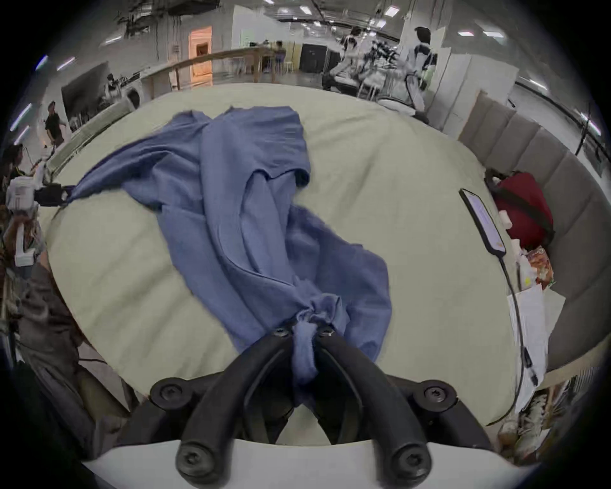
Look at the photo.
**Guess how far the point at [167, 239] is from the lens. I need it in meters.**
I'd estimate 0.142 m.

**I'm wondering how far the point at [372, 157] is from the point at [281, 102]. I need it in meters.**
approx 0.373 m

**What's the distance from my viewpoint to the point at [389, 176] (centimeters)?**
Depth: 25.9 cm.

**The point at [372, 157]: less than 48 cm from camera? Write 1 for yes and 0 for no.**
1

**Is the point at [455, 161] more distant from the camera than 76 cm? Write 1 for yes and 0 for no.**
0

